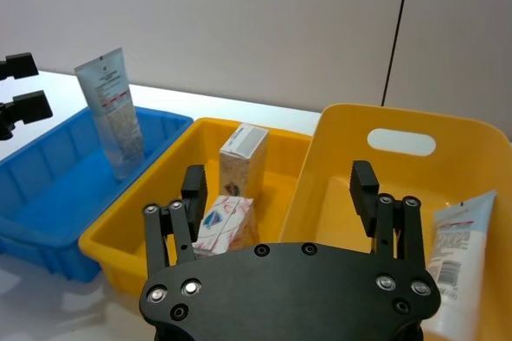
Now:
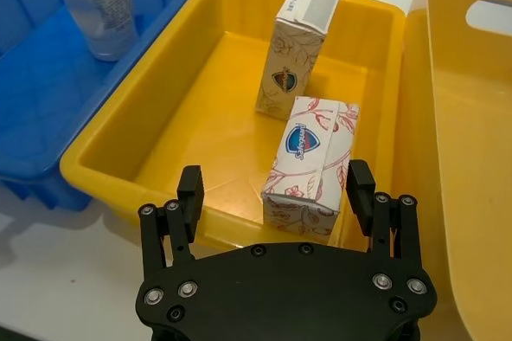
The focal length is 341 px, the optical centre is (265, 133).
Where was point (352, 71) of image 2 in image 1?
[297, 183]
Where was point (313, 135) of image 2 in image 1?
[219, 216]
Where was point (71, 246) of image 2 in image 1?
[77, 306]
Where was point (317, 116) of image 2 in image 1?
[225, 205]
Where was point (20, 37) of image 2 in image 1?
[70, 167]
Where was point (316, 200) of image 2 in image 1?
[212, 250]
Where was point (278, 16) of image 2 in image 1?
[221, 149]
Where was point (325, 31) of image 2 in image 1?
[249, 157]
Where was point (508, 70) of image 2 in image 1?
[413, 178]
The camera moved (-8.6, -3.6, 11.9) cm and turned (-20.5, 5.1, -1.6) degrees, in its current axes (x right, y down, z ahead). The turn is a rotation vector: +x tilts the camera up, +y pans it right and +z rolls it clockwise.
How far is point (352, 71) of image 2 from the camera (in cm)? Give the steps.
Match in image 1: (297, 183)
Lens distortion: small
Corrected for the turn = (297, 183) rotated by (20.5, -5.1, 1.6) degrees = (267, 60)
Parallax in x = 267 - 352 = -85 px
Pixels from centre = 267 - 265 = 2 px
Depth = (focal length * move right - pixels from centre * move ahead) / parallax = (341 * (-8.6) - 2 * 11.9) / (-85) = (-2932.6 - 23.8) / (-85) = -2956.4 / (-85) = 34.8 cm
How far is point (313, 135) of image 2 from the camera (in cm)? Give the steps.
Match in image 1: (219, 216)
Lens distortion: small
Corrected for the turn = (219, 216) rotated by (20.5, -5.1, 1.6) degrees = (188, 91)
Parallax in x = 188 - 313 = -125 px
Pixels from centre = 188 - 265 = -77 px
Depth = (focal length * move right - pixels from centre * move ahead) / parallax = (341 * (-8.6) - (-77) * 11.9) / (-125) = (-2932.6 - (-916.3)) / (-125) = -2016.3 / (-125) = 16.1 cm
